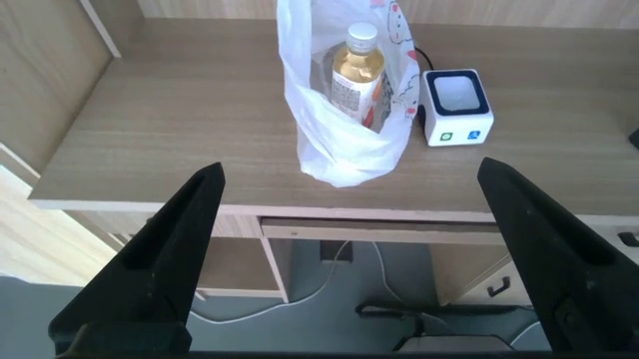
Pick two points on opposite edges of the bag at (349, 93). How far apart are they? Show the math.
Real size ≈ 18.8 cm
Endpoints: (284, 93), (418, 93)
Size in the image = 418 - 284 = 134 px
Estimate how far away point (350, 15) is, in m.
0.57
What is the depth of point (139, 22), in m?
0.71
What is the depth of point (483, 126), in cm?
51.0
